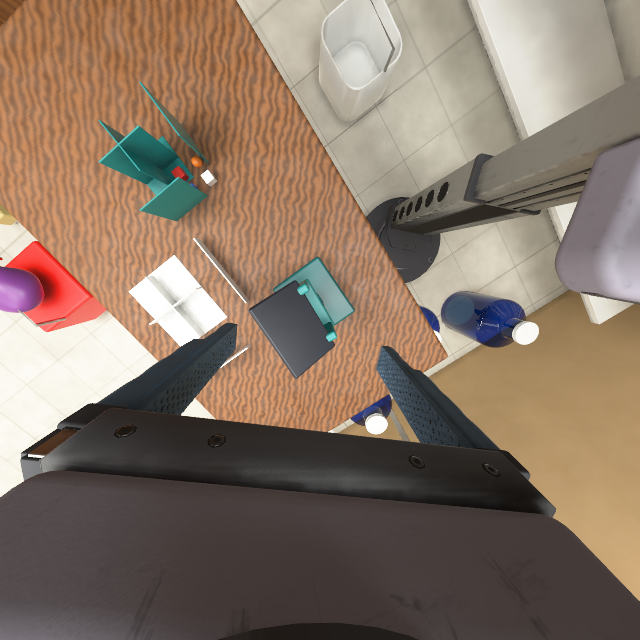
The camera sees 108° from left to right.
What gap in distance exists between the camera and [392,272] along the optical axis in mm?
614

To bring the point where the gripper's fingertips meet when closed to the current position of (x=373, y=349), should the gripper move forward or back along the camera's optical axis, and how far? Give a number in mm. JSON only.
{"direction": "forward", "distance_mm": 462}

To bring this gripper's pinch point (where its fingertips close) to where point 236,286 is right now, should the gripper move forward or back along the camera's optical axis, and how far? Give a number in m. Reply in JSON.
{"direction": "forward", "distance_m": 0.383}

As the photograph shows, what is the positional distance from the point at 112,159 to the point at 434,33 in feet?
5.294

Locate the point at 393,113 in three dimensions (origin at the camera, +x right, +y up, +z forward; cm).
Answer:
(38.5, 108.1, 119.9)

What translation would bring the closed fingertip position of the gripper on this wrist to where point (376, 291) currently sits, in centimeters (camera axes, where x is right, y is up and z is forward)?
(16.4, 10.2, 41.9)

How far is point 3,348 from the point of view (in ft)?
4.679

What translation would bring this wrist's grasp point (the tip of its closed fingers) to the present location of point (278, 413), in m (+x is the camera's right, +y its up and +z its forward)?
(-0.119, -0.265, 0.504)

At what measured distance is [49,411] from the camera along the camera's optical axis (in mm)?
1549

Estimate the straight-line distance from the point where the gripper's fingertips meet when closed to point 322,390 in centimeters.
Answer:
52.5

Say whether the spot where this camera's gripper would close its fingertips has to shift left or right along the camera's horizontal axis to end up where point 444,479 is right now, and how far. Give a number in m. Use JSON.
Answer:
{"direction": "right", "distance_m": 0.044}

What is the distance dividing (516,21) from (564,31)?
175mm

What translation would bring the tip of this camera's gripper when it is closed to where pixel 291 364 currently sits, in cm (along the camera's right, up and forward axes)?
(-4.4, -5.9, 22.5)

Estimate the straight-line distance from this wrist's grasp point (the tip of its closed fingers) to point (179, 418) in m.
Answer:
0.141

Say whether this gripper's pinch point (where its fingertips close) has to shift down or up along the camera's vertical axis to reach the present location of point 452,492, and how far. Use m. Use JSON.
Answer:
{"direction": "down", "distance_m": 0.021}

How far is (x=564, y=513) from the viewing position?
0.745m

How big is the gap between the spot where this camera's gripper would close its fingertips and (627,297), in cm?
47.7

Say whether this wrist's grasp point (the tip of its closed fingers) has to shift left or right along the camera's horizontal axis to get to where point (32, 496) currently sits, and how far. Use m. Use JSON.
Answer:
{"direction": "left", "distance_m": 0.045}

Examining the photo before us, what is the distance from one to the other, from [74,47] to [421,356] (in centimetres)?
106.6

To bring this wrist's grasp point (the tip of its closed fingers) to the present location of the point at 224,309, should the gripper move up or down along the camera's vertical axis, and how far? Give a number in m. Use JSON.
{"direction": "up", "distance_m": 0.053}
